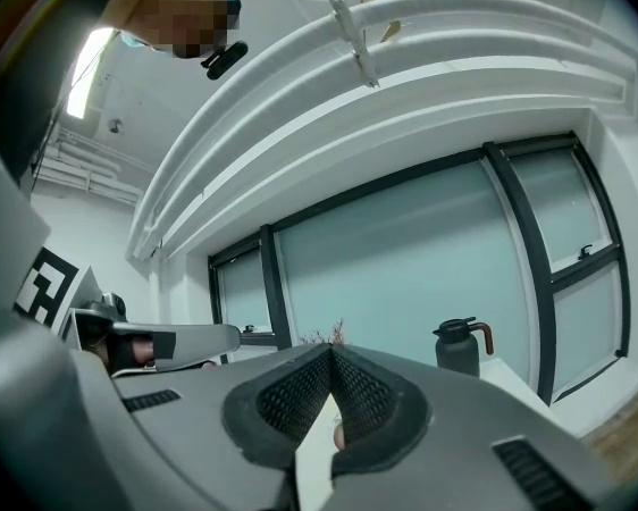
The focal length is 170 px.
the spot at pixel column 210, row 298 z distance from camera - 67.9 inches
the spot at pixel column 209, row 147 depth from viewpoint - 31.9 inches
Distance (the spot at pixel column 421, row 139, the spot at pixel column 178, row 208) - 69.1 inches
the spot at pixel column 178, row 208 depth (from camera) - 47.0 inches
